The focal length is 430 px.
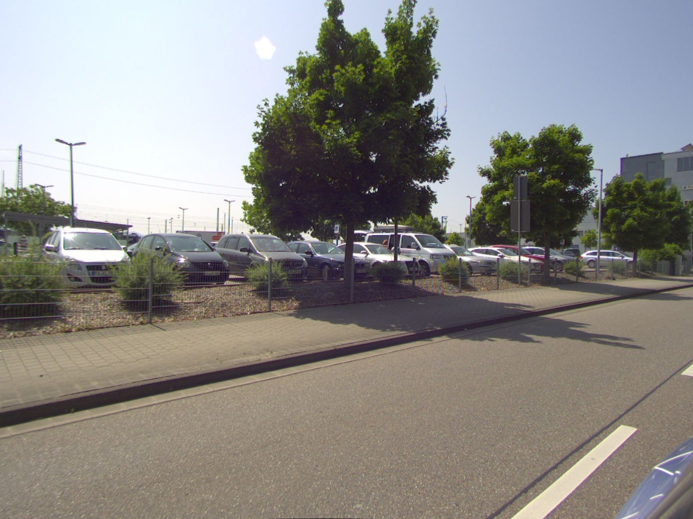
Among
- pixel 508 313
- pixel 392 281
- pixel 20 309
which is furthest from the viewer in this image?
pixel 392 281

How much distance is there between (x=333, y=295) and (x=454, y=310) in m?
2.98

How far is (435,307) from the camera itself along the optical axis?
10666 millimetres

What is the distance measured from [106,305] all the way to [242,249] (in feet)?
19.0

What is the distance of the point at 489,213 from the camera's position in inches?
814

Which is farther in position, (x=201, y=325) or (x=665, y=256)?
(x=665, y=256)

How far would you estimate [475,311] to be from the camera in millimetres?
10310

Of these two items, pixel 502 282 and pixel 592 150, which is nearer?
pixel 502 282

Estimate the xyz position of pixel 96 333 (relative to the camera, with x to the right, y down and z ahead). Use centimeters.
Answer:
(-389, 111, 650)

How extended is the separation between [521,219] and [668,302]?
5.45 metres

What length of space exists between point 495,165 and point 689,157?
3189 inches

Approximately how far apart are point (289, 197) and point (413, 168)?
4.12 meters

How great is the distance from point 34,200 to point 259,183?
3746cm

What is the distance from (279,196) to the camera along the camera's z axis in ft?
39.2

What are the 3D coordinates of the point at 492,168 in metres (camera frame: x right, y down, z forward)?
(7.04, -4.25, 21.22)

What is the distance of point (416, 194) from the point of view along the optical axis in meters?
12.7

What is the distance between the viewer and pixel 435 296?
1272 centimetres

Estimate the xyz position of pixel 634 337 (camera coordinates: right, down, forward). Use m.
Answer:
(5.31, 1.38, 8.28)

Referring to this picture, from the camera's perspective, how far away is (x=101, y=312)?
7.53 metres

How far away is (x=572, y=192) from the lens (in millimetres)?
19225

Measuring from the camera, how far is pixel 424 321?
869cm

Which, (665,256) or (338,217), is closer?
(338,217)

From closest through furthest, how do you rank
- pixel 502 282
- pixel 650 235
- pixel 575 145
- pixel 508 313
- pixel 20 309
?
1. pixel 20 309
2. pixel 508 313
3. pixel 502 282
4. pixel 575 145
5. pixel 650 235
